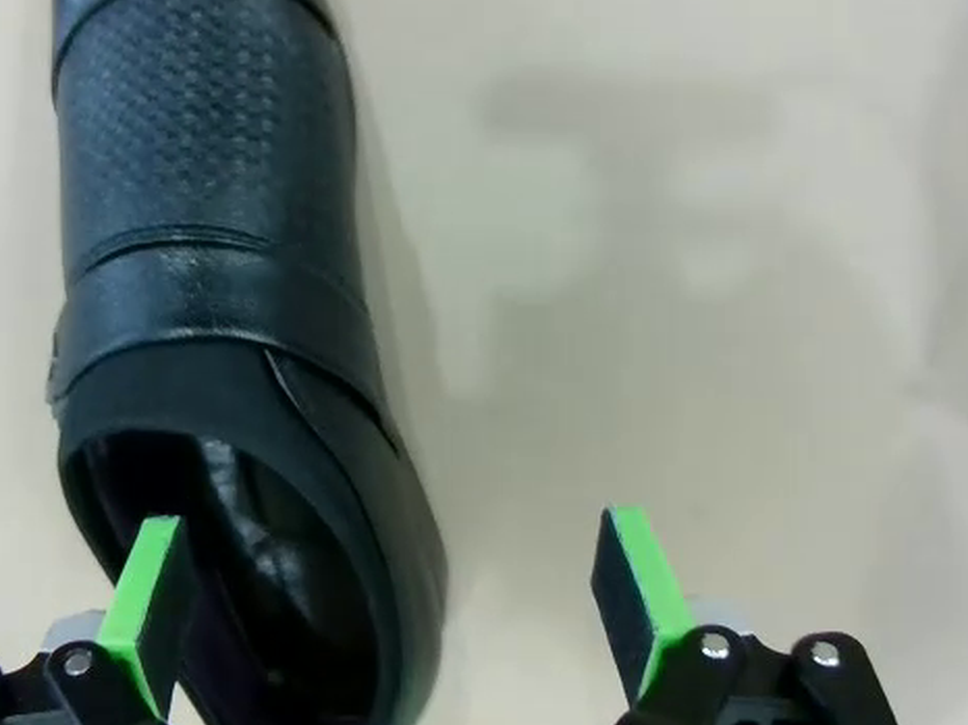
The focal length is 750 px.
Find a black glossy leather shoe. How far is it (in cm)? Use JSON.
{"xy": [221, 393], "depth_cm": 14.4}
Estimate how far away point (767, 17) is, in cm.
18.5
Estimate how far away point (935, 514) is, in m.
0.202
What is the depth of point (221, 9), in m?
0.173
